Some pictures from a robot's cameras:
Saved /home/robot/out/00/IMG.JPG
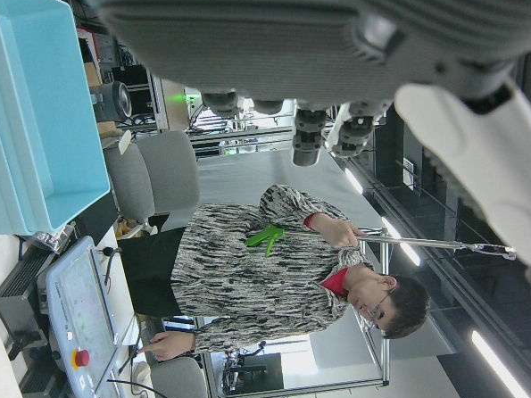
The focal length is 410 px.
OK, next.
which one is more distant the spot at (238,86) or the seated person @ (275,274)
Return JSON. {"result": "seated person @ (275,274)"}
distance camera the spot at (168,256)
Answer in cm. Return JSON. {"result_cm": 147}
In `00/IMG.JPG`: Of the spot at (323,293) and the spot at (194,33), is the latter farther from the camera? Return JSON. {"result": false}
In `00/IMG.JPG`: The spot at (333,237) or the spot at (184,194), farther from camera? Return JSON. {"result": "spot at (184,194)"}
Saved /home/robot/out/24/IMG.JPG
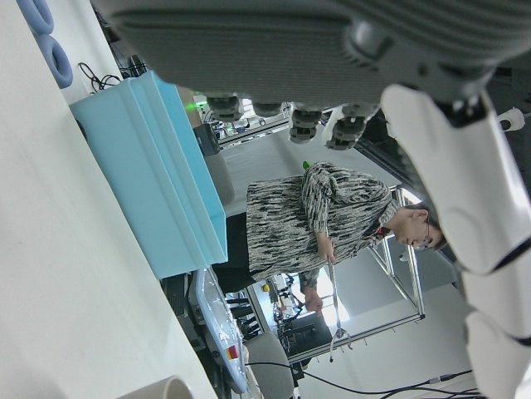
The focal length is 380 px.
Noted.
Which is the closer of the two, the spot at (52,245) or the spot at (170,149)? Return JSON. {"result": "spot at (52,245)"}
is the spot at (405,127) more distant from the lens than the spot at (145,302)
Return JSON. {"result": false}
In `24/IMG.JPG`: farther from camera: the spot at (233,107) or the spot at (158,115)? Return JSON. {"result": "spot at (158,115)"}
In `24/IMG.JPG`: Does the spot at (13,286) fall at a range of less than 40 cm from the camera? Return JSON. {"result": true}
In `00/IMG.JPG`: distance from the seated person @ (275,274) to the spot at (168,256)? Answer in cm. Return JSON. {"result_cm": 39}
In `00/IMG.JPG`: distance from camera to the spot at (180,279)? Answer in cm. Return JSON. {"result_cm": 145}
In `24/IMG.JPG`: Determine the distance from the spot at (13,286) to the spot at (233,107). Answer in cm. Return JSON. {"result_cm": 27}
